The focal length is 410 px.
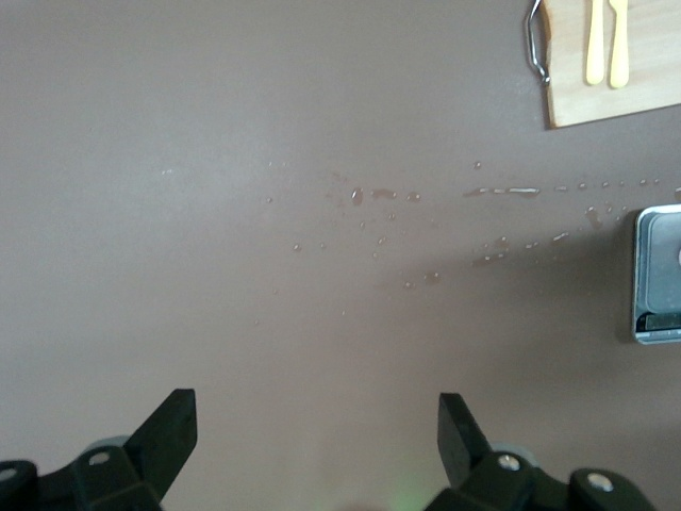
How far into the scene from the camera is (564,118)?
22.06 inches

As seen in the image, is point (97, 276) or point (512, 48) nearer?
point (512, 48)

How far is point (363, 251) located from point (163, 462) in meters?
0.497

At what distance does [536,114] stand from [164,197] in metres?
0.540

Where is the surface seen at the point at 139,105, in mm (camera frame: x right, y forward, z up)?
(-284, 570, 215)

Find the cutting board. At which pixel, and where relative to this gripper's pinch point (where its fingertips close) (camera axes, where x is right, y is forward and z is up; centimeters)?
(617, 101), offset (38.2, 39.0, 27.7)

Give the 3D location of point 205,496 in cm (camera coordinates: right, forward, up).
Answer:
(-23.4, 69.5, -40.2)

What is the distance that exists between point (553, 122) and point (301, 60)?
0.356 meters

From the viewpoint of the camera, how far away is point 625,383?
646 millimetres

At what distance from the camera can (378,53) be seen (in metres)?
0.555

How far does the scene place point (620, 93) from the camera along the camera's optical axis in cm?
55.1

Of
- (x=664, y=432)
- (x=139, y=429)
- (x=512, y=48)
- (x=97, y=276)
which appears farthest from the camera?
(x=664, y=432)

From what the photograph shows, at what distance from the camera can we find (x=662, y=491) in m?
0.682

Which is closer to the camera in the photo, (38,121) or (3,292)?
(38,121)

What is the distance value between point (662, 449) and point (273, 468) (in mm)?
637

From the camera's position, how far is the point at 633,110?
1.833 feet

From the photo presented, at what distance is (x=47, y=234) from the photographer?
0.607 meters

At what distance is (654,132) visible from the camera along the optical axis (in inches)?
22.52
